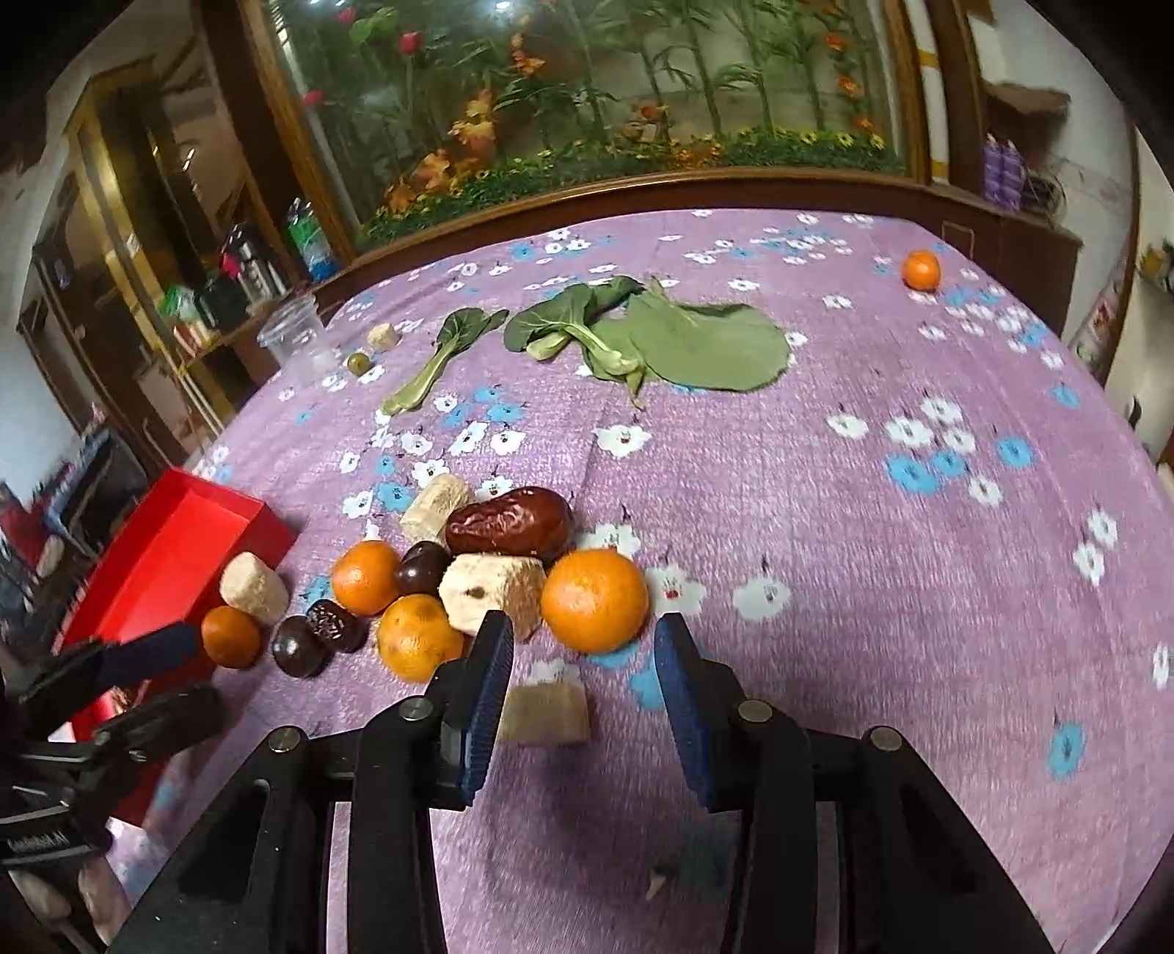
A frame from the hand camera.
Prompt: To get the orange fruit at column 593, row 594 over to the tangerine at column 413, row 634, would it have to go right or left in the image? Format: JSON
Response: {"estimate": "left"}

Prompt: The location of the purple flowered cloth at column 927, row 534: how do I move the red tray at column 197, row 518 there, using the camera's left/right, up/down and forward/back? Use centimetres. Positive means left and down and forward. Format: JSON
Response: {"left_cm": -47.1, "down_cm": 0.1, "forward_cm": -14.1}

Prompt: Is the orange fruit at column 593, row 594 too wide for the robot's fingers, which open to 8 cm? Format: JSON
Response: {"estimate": false}

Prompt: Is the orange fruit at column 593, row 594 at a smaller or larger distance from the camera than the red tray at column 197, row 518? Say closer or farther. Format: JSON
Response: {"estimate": "closer"}

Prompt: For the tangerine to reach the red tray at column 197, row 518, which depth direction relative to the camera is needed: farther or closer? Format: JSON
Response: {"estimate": "farther"}

